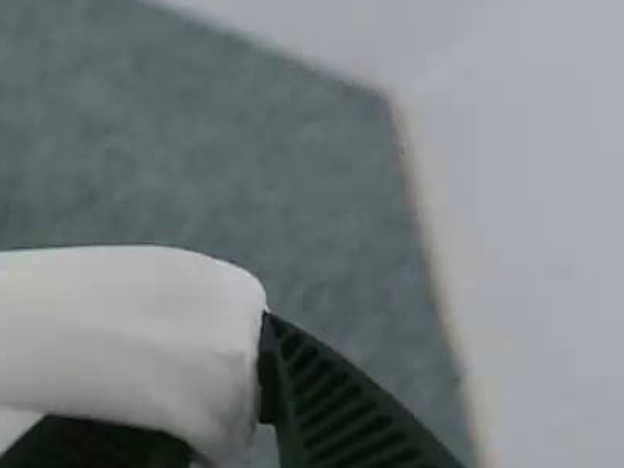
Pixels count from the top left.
Compute the depth of the spot at (507, 96) in camera coordinates. It's 60.8 cm away.
depth of the spot at (8, 68) Close to 46.0 cm.
Is the spot at (376, 206) more in the foreground than the spot at (346, 413)? Write 1 for yes and 0 for no. 0
How much distance separates the camera from the spot at (484, 23)? Somewhere near 63.1 cm.
Checking: how far is the spot at (484, 249) from my camera right now? Estimated at 61.0 cm.
Now find how far the spot at (376, 206) is from the spot at (507, 96). roughly 14.9 cm
